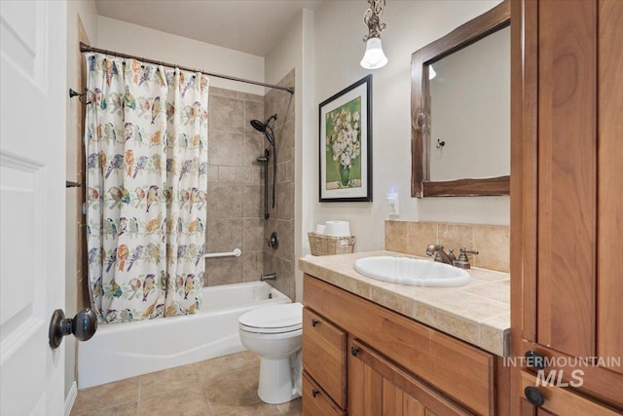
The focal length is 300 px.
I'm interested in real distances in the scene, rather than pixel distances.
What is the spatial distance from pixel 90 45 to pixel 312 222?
2.16 m

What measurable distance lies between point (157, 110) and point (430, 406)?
246cm

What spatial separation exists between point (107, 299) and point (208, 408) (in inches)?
42.4

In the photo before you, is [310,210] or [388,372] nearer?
[388,372]

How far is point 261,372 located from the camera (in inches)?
72.2

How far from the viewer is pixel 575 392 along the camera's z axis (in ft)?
1.66

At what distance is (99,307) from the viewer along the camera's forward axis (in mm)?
2111

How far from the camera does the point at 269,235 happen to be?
3.10m

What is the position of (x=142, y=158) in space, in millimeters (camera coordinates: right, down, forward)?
(-1248, -367, 2189)

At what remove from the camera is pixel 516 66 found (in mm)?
579

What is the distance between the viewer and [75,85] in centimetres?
185

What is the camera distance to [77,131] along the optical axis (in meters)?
1.93

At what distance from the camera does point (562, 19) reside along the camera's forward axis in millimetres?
507

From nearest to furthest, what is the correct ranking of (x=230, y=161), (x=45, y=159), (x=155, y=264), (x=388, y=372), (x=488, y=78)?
(x=45, y=159), (x=388, y=372), (x=488, y=78), (x=155, y=264), (x=230, y=161)

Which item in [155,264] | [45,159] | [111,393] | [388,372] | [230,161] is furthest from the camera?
[230,161]

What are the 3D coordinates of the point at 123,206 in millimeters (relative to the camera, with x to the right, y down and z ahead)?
(-1347, -14, 2119)

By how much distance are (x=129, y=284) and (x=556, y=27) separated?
254 centimetres

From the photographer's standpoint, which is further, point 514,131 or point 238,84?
point 238,84

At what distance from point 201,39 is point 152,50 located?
1.53ft

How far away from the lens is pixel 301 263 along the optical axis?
145 centimetres

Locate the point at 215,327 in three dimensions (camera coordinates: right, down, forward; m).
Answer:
(-0.75, 0.94, 2.32)

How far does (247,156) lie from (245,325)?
1887mm

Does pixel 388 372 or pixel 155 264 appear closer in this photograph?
pixel 388 372
